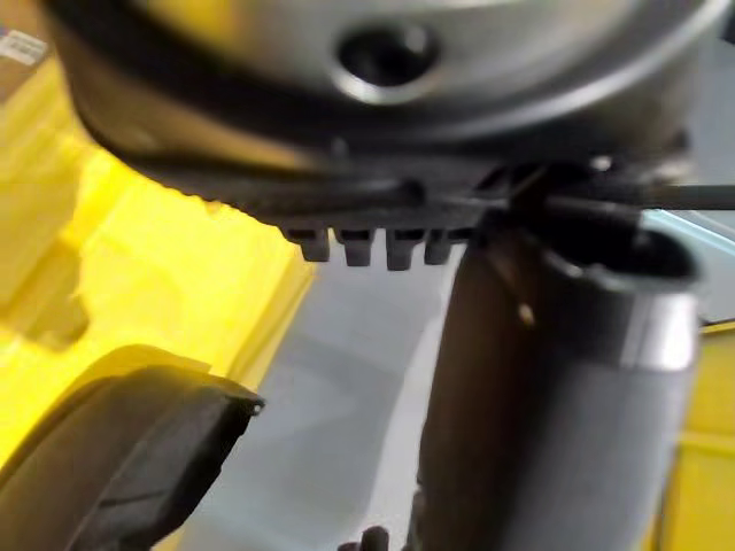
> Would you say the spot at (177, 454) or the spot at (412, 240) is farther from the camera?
the spot at (177, 454)
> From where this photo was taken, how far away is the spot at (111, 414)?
5.6 inches
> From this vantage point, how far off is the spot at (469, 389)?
2.4 inches
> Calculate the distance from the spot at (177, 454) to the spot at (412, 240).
6.3 inches
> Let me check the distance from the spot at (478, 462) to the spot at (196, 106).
2.7 inches
